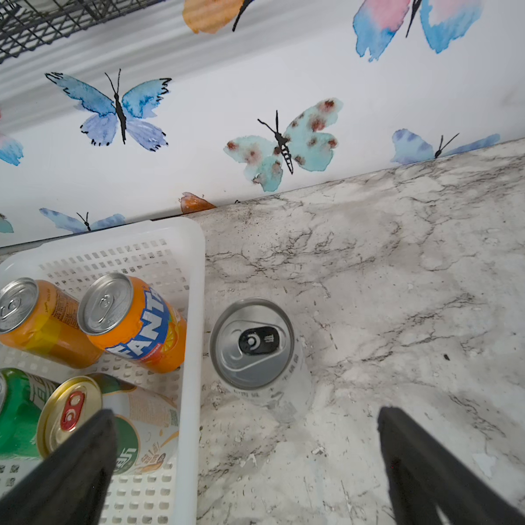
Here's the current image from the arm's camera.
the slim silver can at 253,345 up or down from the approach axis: Down.
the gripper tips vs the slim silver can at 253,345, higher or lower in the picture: Lower.
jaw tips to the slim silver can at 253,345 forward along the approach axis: 7.4 centimeters.
